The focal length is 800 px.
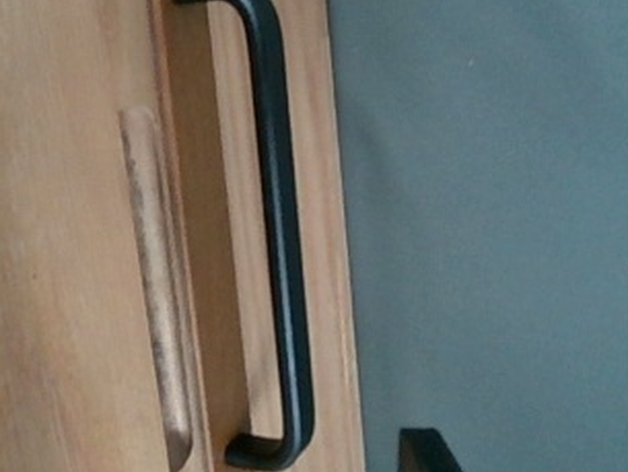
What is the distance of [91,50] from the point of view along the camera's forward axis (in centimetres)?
21.4

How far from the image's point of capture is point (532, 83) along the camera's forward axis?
345mm

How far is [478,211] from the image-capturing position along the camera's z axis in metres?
0.371

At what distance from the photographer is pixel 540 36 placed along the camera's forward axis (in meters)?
0.338

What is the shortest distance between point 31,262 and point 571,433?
0.906 ft

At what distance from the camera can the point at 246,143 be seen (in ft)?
0.930

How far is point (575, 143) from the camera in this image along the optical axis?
0.345 m

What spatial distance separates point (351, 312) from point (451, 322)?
0.159ft

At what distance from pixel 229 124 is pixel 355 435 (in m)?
0.205

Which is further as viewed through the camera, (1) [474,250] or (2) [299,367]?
(1) [474,250]

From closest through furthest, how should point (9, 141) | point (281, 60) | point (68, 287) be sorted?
point (9, 141)
point (68, 287)
point (281, 60)

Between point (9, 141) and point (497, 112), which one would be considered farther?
point (497, 112)

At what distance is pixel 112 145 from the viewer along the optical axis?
0.225 metres

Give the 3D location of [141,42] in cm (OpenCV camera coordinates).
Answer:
(-5.3, -5.9, 23.5)

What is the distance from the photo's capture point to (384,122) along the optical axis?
0.375 metres

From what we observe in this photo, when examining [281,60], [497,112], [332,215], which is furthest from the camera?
[332,215]

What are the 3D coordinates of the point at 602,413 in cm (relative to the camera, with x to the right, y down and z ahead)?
(12.5, 7.7, 37.5)

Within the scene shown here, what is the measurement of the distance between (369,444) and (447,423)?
0.046 m

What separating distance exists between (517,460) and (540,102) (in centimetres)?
17.1

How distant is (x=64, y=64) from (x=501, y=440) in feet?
0.939

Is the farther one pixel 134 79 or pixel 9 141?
pixel 134 79

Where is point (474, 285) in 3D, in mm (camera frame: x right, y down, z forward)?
(73, 22, 382)

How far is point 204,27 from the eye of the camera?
0.848 feet
